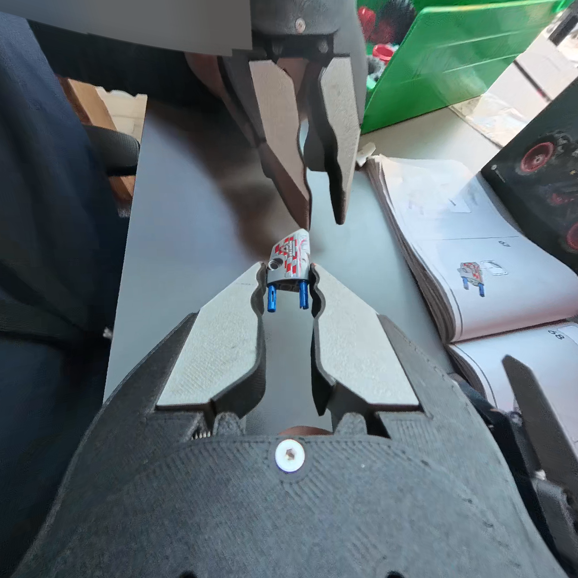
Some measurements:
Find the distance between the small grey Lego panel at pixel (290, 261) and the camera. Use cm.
13.9 centimetres

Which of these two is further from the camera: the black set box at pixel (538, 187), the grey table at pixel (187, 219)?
the black set box

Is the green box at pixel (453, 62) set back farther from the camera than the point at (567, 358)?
yes

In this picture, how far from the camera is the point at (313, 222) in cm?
21.1 centimetres

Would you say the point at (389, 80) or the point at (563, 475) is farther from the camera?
the point at (389, 80)

